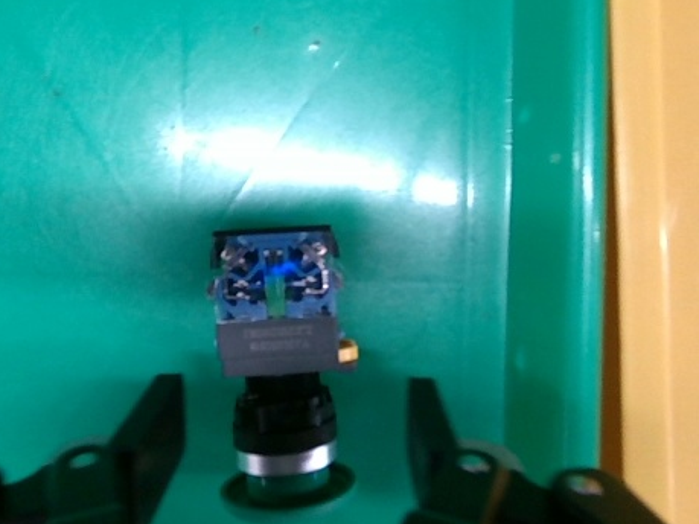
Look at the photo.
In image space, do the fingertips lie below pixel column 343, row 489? no
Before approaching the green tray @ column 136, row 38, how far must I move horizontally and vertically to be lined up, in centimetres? 5.2 centimetres to the left, 10.5 centimetres up
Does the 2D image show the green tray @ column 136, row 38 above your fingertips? yes
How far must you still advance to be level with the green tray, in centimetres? 3.4 centimetres
